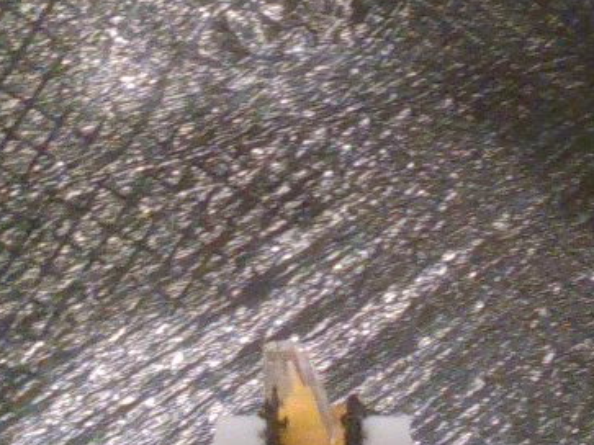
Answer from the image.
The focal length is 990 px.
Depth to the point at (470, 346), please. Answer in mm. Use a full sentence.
The distance between the lens and the point at (470, 346) is 296 mm.

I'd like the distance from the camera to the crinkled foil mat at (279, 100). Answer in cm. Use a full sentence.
In this image, the depth of the crinkled foil mat at (279, 100) is roughly 27.3 cm.

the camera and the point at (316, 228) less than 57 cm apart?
yes

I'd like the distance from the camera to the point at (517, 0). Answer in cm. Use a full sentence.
The point at (517, 0) lies at roughly 28.4 cm from the camera.

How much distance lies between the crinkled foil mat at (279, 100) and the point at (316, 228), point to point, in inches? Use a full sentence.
Measured in 3D, the distance from the crinkled foil mat at (279, 100) to the point at (316, 228) is 1.5 in.

